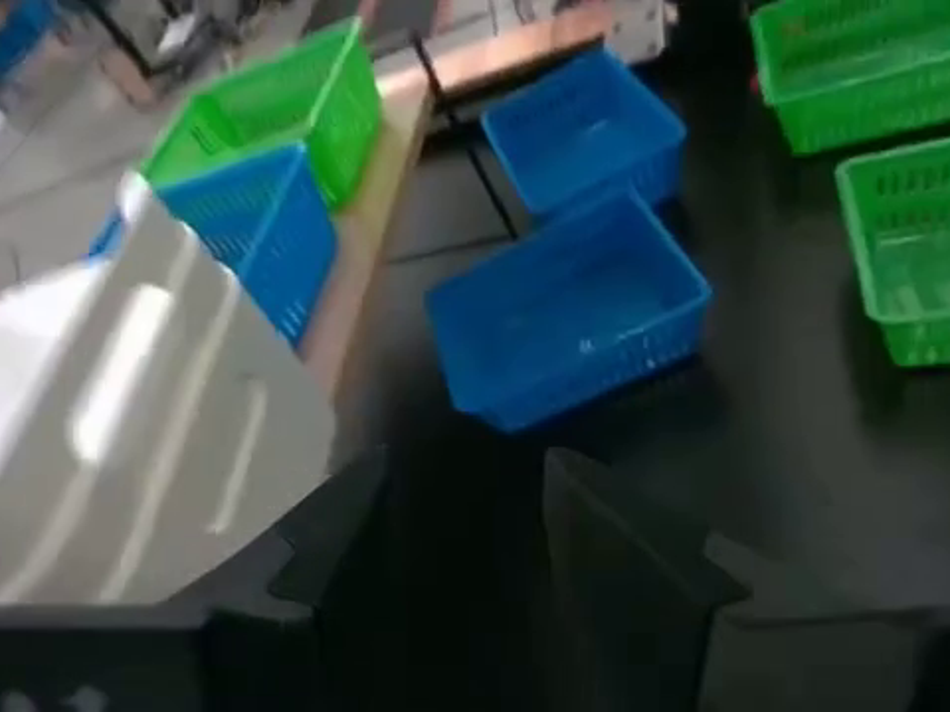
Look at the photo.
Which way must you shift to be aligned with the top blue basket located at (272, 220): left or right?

For the top blue basket located at (272, 220), it's left.

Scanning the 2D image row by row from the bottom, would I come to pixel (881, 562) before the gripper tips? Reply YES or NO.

YES.

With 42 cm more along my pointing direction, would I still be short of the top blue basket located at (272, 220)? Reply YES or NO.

NO.

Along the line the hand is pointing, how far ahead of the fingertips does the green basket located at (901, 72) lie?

32.8 cm forward.

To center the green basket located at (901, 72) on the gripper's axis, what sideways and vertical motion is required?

To line the gripper up with the green basket located at (901, 72) in its own frame, it should move 28.7 cm right and 9.0 cm up.

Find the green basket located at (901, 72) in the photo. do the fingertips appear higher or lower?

In the photo, the fingertips appear lower than the green basket located at (901, 72).

